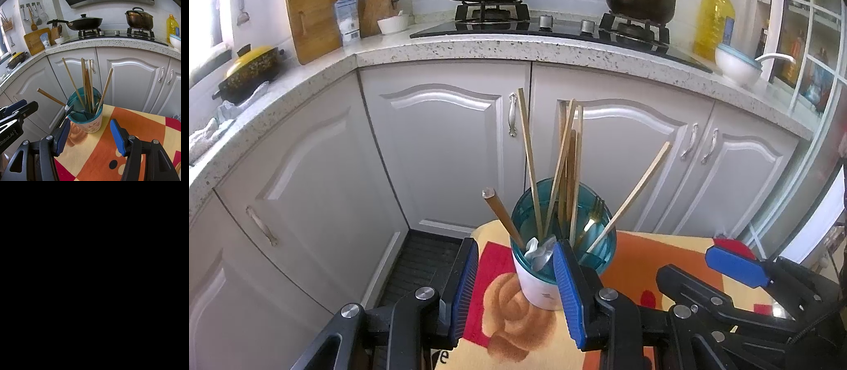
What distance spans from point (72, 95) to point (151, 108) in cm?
65.2

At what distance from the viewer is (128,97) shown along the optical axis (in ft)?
2.038

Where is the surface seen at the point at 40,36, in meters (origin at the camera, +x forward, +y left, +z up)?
(0.698, 0.544, 0.622)

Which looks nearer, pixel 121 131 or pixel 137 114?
pixel 121 131

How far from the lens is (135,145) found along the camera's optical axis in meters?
0.057

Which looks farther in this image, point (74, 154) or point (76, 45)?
point (76, 45)

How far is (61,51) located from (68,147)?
0.583 m

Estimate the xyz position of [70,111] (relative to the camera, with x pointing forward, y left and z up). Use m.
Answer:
(0.248, 0.060, -0.064)

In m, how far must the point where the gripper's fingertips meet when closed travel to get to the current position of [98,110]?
0.137

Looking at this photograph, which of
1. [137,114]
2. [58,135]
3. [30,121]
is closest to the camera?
[58,135]

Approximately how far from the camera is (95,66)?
0.558 metres

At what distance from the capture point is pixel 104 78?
0.598m

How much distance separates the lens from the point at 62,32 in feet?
2.883

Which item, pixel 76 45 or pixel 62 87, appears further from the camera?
pixel 62 87

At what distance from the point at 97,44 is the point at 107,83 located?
1.089ft

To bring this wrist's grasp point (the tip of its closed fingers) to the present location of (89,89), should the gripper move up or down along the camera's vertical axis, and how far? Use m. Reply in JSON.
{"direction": "up", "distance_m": 0.053}

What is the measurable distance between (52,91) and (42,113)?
9.50 inches

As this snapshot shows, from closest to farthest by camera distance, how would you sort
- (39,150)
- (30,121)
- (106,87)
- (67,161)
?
1. (39,150)
2. (106,87)
3. (67,161)
4. (30,121)

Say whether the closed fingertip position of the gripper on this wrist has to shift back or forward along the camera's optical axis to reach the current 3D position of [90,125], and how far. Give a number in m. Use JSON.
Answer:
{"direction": "forward", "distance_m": 0.115}

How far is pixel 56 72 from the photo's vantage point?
754 millimetres

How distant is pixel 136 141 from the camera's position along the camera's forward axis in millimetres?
63

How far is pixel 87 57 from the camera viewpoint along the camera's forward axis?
53.0cm

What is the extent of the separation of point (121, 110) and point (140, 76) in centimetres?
26.6

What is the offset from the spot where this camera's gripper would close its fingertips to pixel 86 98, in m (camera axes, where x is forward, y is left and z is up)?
(0.182, 0.012, 0.020)

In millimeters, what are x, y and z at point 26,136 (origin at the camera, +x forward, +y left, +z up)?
(511, 563, -382)

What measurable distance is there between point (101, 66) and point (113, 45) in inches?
6.76

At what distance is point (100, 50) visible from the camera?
1.533 ft
